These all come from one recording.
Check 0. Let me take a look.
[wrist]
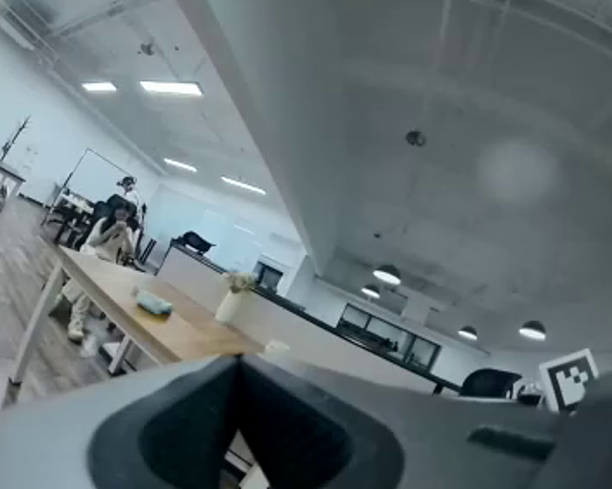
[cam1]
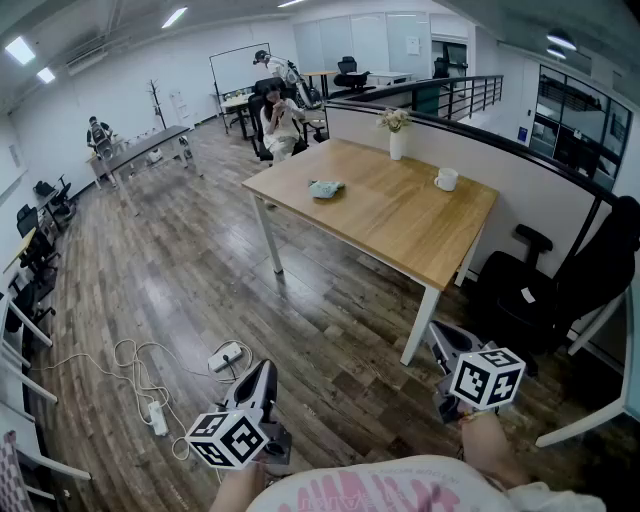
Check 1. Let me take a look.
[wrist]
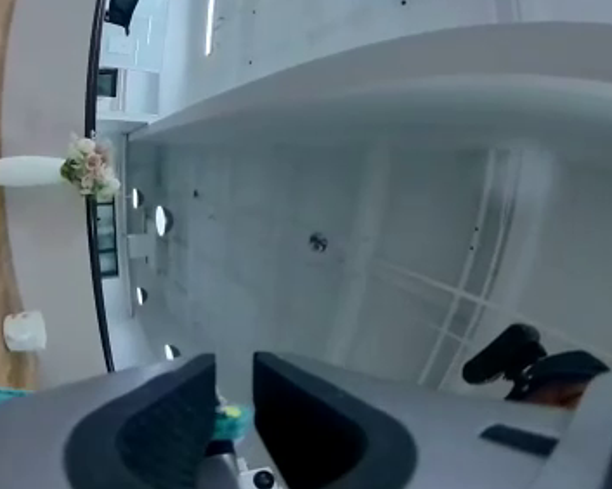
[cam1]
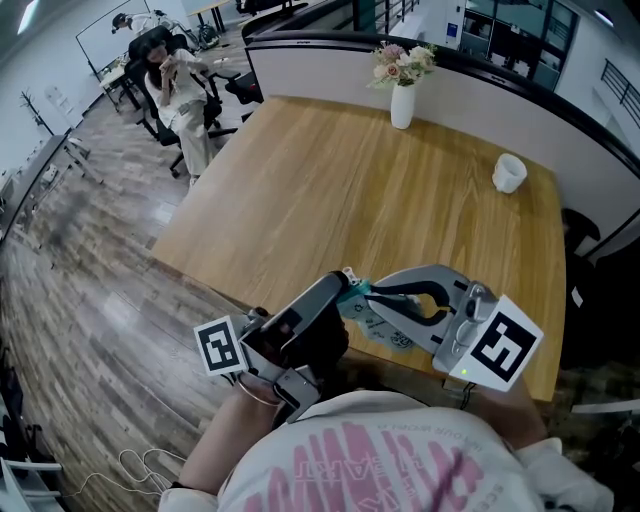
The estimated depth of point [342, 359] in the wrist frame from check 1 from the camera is 3.27 meters.
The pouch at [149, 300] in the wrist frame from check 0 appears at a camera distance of 0.84 meters.
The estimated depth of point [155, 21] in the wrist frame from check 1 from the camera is 3.38 meters.
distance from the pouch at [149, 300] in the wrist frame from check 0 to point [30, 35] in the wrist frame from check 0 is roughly 5.97 meters
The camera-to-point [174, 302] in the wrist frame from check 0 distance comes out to 1.18 meters.
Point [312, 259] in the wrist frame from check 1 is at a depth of 3.47 meters.
